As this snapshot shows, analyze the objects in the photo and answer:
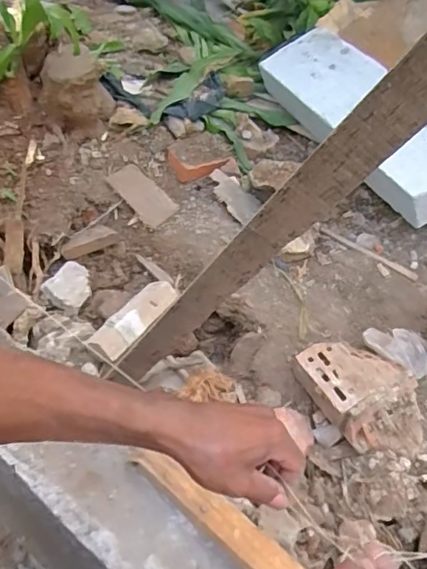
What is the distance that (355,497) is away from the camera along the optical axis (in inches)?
28.41

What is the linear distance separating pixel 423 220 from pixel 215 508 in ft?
1.97

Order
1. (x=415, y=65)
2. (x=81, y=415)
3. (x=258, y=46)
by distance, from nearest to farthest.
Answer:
(x=415, y=65) < (x=81, y=415) < (x=258, y=46)

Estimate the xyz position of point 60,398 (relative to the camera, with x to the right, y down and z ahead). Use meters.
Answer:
(-0.120, 0.089, 0.424)

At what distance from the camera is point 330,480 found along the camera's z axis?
2.443 feet

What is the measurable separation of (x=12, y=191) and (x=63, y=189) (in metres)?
0.09

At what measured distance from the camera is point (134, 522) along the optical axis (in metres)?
0.68

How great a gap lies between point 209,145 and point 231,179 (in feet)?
0.29

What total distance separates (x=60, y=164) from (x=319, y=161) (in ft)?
2.65

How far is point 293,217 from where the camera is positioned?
0.34m

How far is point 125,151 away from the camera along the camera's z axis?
1.04 metres

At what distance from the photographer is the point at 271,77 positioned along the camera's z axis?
1151 millimetres

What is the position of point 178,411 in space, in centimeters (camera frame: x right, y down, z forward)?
(-2.9, 10.6, 44.5)

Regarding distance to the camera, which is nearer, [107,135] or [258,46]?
[107,135]

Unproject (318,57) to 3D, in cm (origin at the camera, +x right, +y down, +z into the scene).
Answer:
(24.1, -52.4, 109.6)

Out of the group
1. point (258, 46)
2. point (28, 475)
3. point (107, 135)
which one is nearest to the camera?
point (28, 475)

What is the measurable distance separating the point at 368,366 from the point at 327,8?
96.3 centimetres

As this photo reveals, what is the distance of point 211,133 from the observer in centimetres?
107.6

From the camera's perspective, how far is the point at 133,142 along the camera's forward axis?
3.442 feet

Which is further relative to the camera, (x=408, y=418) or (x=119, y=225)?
(x=119, y=225)

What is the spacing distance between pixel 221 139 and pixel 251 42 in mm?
349

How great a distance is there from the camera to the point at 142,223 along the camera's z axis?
1000 millimetres

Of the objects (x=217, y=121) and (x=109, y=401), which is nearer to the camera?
(x=109, y=401)
